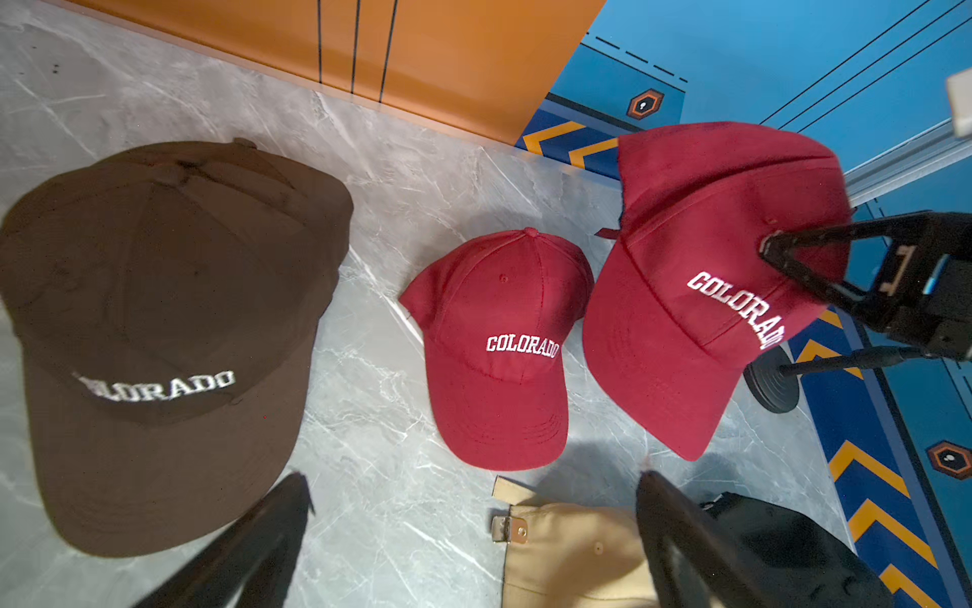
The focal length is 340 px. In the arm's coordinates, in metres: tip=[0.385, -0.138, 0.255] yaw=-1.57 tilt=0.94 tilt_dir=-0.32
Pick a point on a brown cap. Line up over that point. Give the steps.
Brown cap: pixel (173, 252)
Where the gripper would land: (367, 466)
Error right in the image ≈ -0.128 m
Error up in the image ≈ 0.103 m
Image right, in the arm's axes = (cos(yaw), sin(yaw)) = (cos(-1.57), sin(-1.57)) = (0.001, -1.000)
Image up, in the arm's axes = (-sin(yaw), cos(yaw)) = (1.000, 0.001)
Move = error right × image right + error up × image up = -0.128 × (0.001, -1.000) + 0.103 × (1.000, 0.001) = (0.103, 0.128) m
Goal = tip + move = (0.385, -0.138) + (0.103, 0.128) = (0.488, -0.010) m
Length of the move = √(0.103² + 0.128²) = 0.164 m
Already lined up (within 0.02 m)? 0.164 ≥ 0.02, so no
